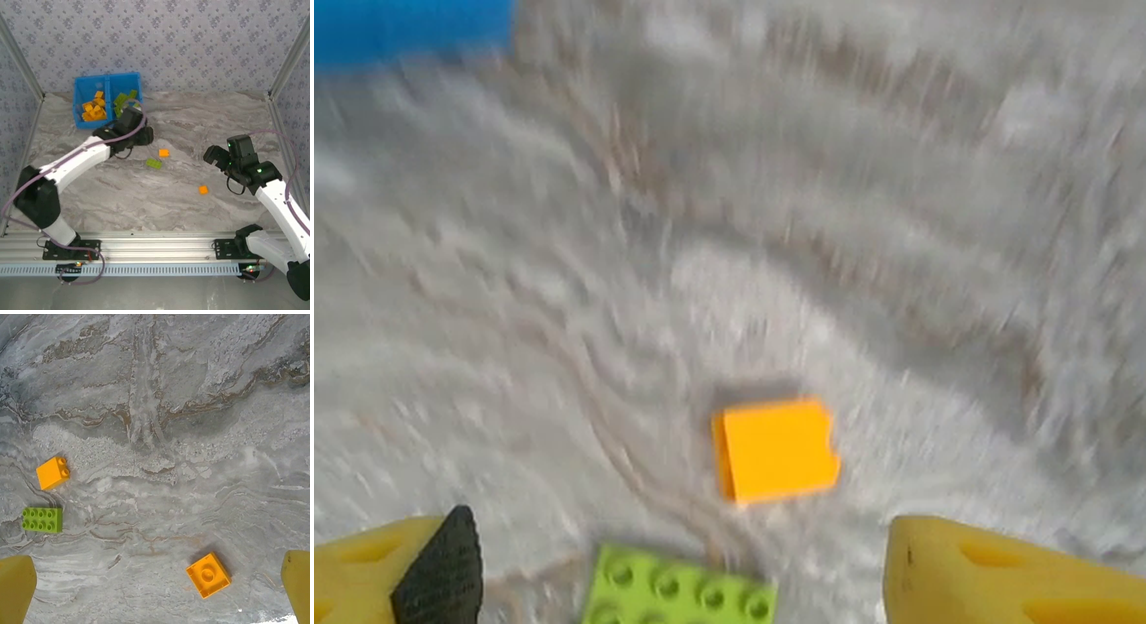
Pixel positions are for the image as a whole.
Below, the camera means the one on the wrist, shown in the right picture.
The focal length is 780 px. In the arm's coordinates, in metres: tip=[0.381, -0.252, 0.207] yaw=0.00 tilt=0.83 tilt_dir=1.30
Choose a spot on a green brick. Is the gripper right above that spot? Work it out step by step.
Green brick: pixel (679, 611)
Going straight down, the gripper lands at: (525, 549)
Offset right in the picture ~ 0.051 m
Offset up in the picture ~ -0.019 m
Picture right, in the arm's axes = (cos(yaw), sin(yaw)) = (cos(0.00), sin(0.00)) = (1.000, 0.000)
Picture up, in the arm's axes = (-sin(yaw), cos(yaw)) = (0.000, 1.000)
Move = offset right * picture right + offset up * picture up = 0.051 * (1.000, 0.000) + (-0.019) * (0.000, 1.000) = (0.051, -0.019) m
Target = tip + move = (0.381, -0.252) + (0.051, -0.019) = (0.432, -0.271) m
Distance to move = sqrt(0.051**2 + (-0.019)**2) = 0.054 m
Lined up (within 0.02 m)? 0.054 >= 0.02, so no
